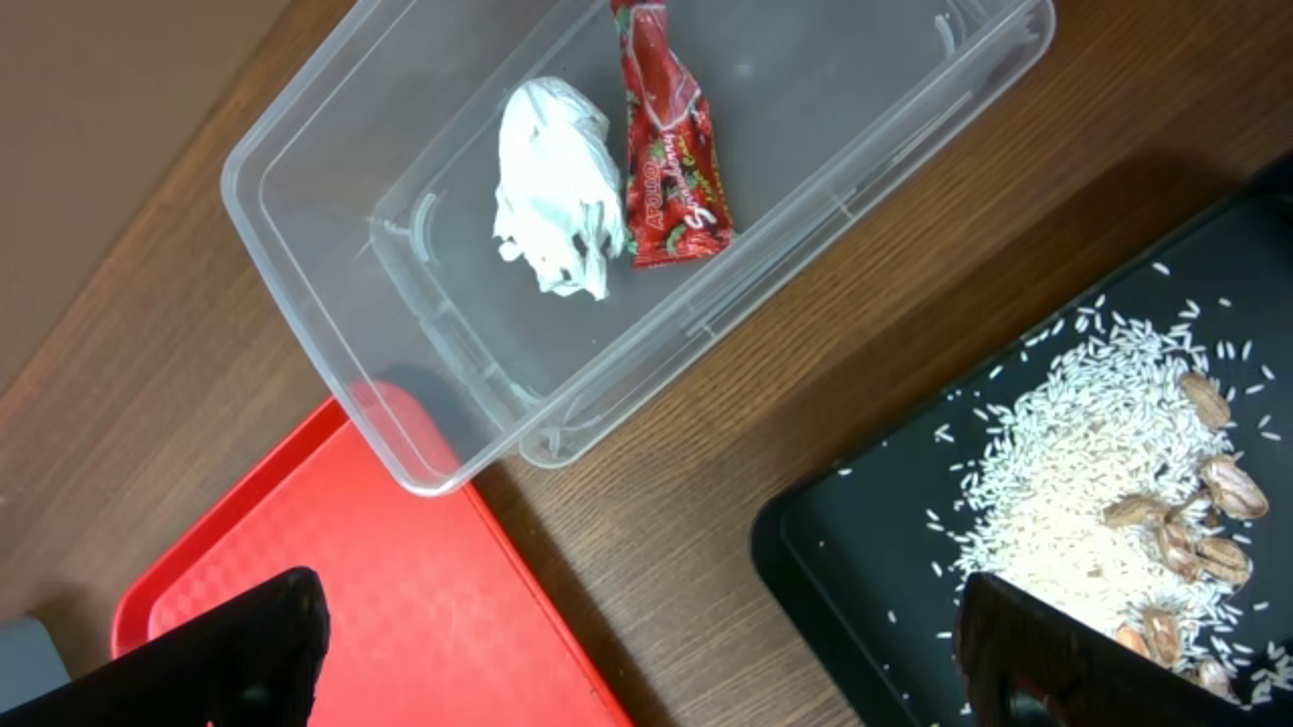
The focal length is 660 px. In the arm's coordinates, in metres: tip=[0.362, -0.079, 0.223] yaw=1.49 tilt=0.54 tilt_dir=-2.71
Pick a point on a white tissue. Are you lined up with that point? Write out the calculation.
White tissue: pixel (558, 188)
Where the gripper would land: (777, 449)
Gap right in the image ≈ -0.102 m
Gap up in the image ≈ 0.126 m
Image right, in the arm's axes = (cos(yaw), sin(yaw)) = (cos(1.49), sin(1.49)) = (0.081, 0.997)
Image up, in the arm's axes = (-sin(yaw), cos(yaw)) = (-0.997, 0.081)
Move = gap right * image right + gap up * image up = -0.102 * (0.081, 0.997) + 0.126 * (-0.997, 0.081) = (-0.134, -0.091) m
Goal = tip + move = (0.362, -0.079) + (-0.134, -0.091) = (0.228, -0.170) m
Length of the move = sqrt((-0.134)^2 + (-0.091)^2) = 0.162 m
Lined up (within 0.02 m)? 0.162 >= 0.02, so no
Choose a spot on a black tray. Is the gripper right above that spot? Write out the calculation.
Black tray: pixel (845, 546)
Where the gripper would land: (777, 449)
Gap right in the image ≈ 0.032 m
Gap up in the image ≈ -0.045 m
Image right, in the arm's axes = (cos(yaw), sin(yaw)) = (cos(1.49), sin(1.49)) = (0.081, 0.997)
Image up, in the arm's axes = (-sin(yaw), cos(yaw)) = (-0.997, 0.081)
Move = gap right * image right + gap up * image up = 0.032 * (0.081, 0.997) + (-0.045) * (-0.997, 0.081) = (0.047, 0.028) m
Goal = tip + move = (0.362, -0.079) + (0.047, 0.028) = (0.409, -0.051) m
Length of the move = sqrt(0.047^2 + 0.028^2) = 0.055 m
Lined up (within 0.02 m)? 0.055 >= 0.02, so no
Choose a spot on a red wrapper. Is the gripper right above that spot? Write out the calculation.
Red wrapper: pixel (679, 219)
Where the gripper would land: (777, 449)
Gap right in the image ≈ -0.043 m
Gap up in the image ≈ 0.109 m
Image right, in the arm's axes = (cos(yaw), sin(yaw)) = (cos(1.49), sin(1.49)) = (0.081, 0.997)
Image up, in the arm's axes = (-sin(yaw), cos(yaw)) = (-0.997, 0.081)
Move = gap right * image right + gap up * image up = -0.043 * (0.081, 0.997) + 0.109 * (-0.997, 0.081) = (-0.112, -0.034) m
Goal = tip + move = (0.362, -0.079) + (-0.112, -0.034) = (0.250, -0.113) m
Length of the move = sqrt((-0.112)^2 + (-0.034)^2) = 0.117 m
Lined up (within 0.02 m)? 0.117 >= 0.02, so no
